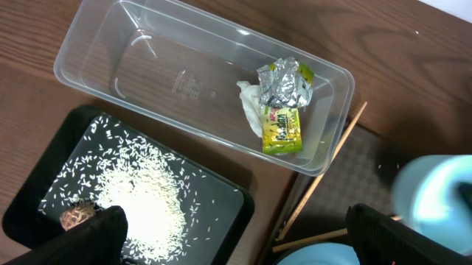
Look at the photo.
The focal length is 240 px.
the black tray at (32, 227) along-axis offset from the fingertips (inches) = 6.1
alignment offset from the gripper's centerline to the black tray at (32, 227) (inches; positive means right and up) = (-10.7, -7.0)
